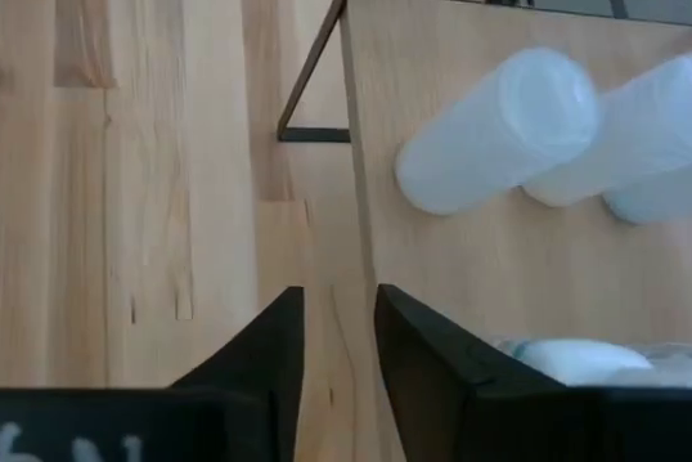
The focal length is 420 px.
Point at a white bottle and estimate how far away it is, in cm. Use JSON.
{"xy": [520, 126], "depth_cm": 10.9}
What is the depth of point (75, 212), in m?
0.268
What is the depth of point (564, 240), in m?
0.173
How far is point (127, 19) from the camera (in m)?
0.302
